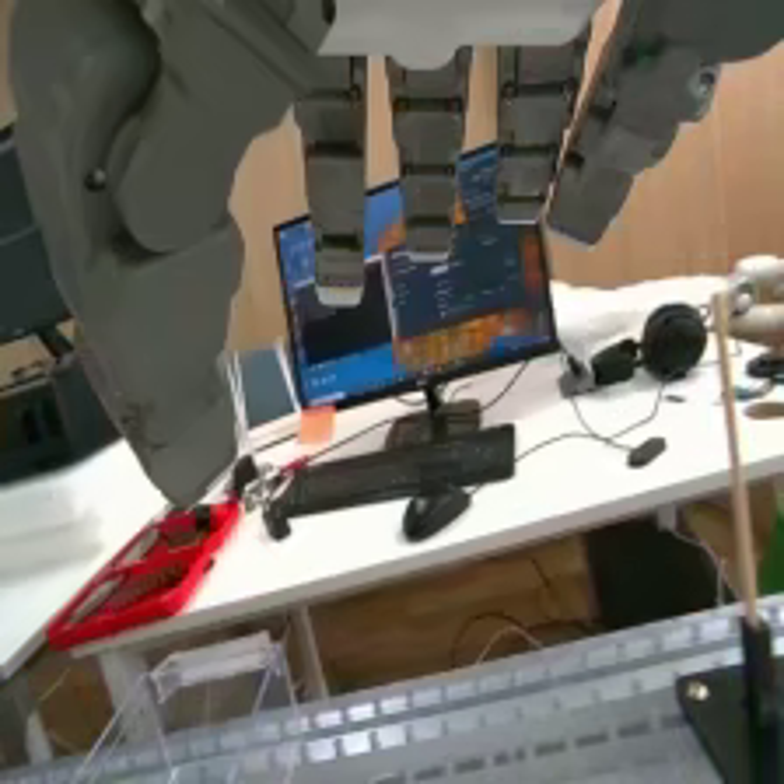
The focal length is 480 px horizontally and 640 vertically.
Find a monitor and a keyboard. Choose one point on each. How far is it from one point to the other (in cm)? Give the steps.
Monitor: pixel (414, 323), depth ≈ 98.5 cm
Keyboard: pixel (484, 456), depth ≈ 78.9 cm
Difference in the image plane ≈ 21.4 cm
Depth difference = 98.5 - 78.9 = 19.6 cm
Straight-line distance = √(difference in the image plane² + depth difference²) = √(21.4² + 19.6²) = 29.0 cm
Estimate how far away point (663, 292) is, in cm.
101.6
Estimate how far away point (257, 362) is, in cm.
247.2
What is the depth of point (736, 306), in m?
2.194
